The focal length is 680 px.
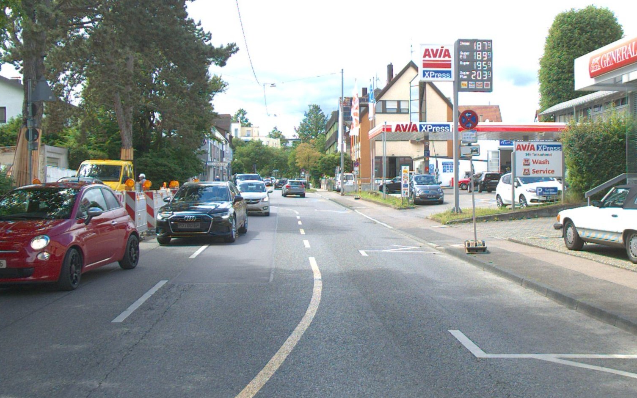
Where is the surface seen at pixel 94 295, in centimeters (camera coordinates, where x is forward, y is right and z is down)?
(933, -299, 123)

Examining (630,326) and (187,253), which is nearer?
(630,326)

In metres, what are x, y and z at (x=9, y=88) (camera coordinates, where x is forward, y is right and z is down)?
(61.11, -27.09, -9.30)

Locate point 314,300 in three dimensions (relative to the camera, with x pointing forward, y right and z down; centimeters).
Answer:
(872, -4, 123)

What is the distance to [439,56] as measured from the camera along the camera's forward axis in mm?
25327

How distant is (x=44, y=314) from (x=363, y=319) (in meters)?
3.62

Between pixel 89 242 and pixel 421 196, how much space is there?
26.5 m

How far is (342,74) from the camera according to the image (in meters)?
62.6

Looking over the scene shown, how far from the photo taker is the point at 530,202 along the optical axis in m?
25.5

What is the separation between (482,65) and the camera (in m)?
25.4

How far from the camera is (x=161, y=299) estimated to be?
8.79m

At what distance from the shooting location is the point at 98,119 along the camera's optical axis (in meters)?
45.5

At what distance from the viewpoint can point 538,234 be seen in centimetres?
1778

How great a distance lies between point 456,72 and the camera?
25.3 metres

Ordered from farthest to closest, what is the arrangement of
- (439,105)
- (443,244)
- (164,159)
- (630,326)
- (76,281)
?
(439,105) → (164,159) → (443,244) → (76,281) → (630,326)

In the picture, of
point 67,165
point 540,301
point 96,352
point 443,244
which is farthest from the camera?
point 67,165

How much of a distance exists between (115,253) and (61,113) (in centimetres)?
3489

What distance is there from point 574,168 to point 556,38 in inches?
2017

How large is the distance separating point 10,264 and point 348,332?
5103 mm

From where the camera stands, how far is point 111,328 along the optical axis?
7055 millimetres

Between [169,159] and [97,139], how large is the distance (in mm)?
7105

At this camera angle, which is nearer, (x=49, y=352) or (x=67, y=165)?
(x=49, y=352)
